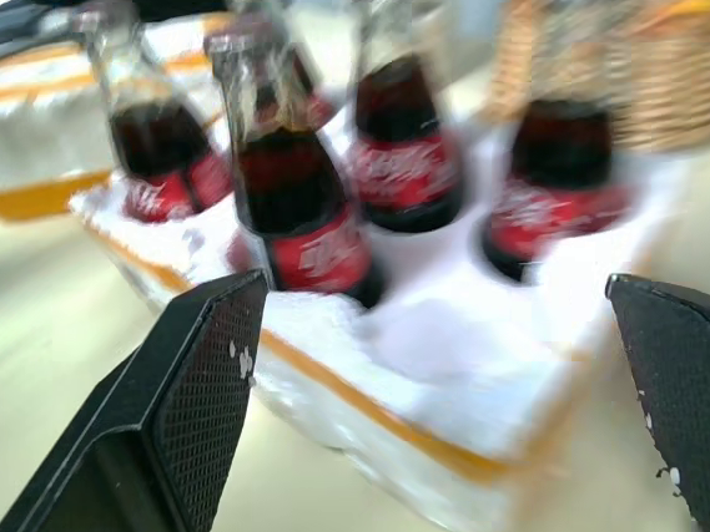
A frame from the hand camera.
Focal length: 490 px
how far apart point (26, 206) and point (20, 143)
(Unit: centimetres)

5.9cm.

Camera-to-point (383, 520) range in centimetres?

20.8cm.

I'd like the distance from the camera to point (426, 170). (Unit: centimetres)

23.2cm.

